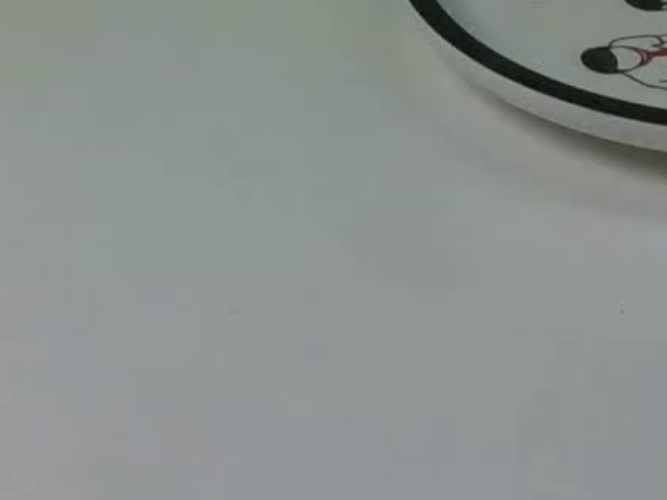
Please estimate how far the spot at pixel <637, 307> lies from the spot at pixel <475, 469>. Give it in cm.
6.5 cm.
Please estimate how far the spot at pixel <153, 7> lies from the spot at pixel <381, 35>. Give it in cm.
7.6 cm.
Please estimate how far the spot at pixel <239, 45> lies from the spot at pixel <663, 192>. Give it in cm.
14.0 cm.
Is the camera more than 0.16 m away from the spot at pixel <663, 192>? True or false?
True.
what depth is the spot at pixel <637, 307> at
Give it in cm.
34.2 cm.
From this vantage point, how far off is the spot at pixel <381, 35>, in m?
0.442 m.
